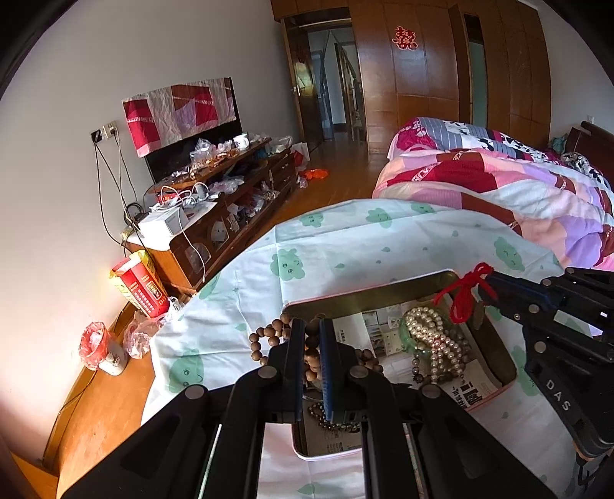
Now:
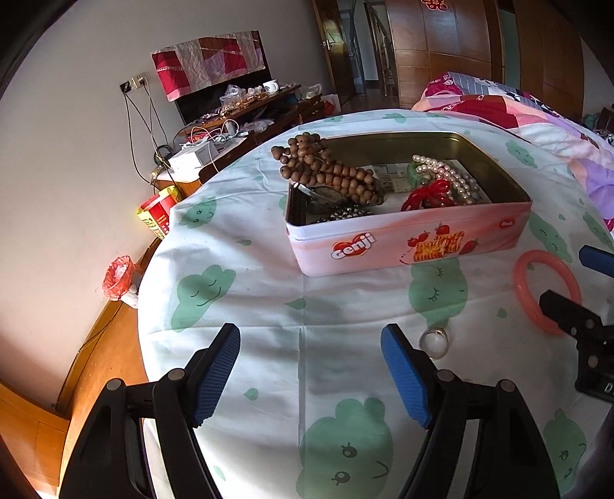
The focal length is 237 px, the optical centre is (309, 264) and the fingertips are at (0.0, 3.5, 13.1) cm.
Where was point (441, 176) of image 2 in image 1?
[436, 349]
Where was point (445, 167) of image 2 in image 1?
[440, 337]
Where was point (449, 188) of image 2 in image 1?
[443, 361]
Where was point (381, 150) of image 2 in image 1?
[370, 295]
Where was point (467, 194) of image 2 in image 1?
[457, 362]
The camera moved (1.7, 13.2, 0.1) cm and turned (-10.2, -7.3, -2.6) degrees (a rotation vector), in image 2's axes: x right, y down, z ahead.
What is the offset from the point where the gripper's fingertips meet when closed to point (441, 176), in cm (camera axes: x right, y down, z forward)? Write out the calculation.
Same point in image 1: (436, 349)
Lens distortion: too large to triangulate
Depth by eye ≈ 18.5 cm
Right of the camera ≈ 12.3 cm
Down from the camera ≈ -8.2 cm
From the fingertips = (right, down, depth) - fingertips = (12.3, -8.2, 18.5) - (0.0, 3.5, 13.1) = (12.3, -11.7, 5.4) cm
Between the fingers? no
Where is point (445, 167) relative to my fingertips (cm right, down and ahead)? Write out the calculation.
Same point in image 1: (440, 337)
Lens distortion: too large to triangulate
Depth by eye ≈ 18.1 cm
Right of the camera ≈ 12.8 cm
Down from the camera ≈ -9.1 cm
From the fingertips = (right, down, depth) - fingertips = (12.8, -9.1, 18.1) - (0.0, 3.5, 13.1) = (12.8, -12.6, 5.0) cm
Between the fingers? no
